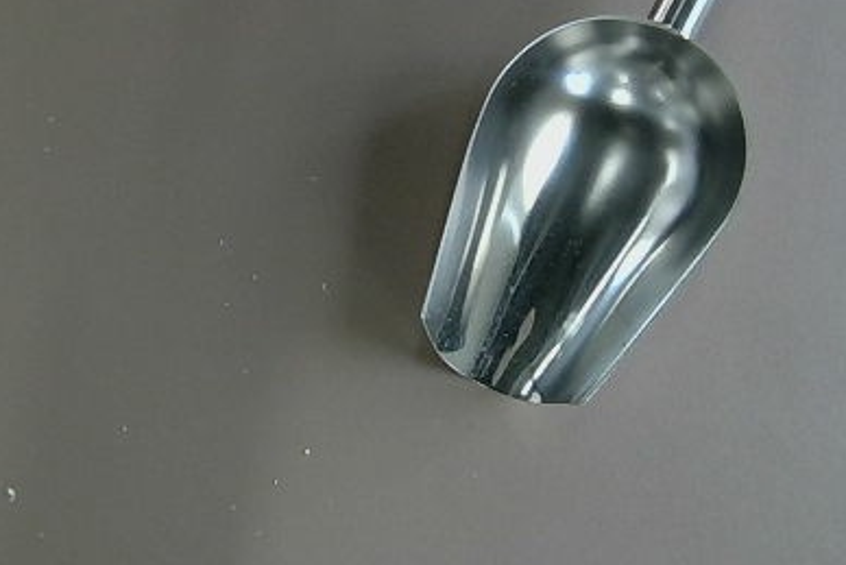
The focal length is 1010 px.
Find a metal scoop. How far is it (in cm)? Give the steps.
Position in the image: (600, 173)
Endpoints: (532, 43), (742, 134)
Apparent span = √((742 − 532)² + (134 − 43)²) = 229 px
Physical span ≈ 8.1 cm
Distance = focal length × physical span / apparent span = 1010 × 8.1 / 229 = 35.7 cm
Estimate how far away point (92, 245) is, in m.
0.392
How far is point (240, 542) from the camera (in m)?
0.383
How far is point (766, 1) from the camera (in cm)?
40.8
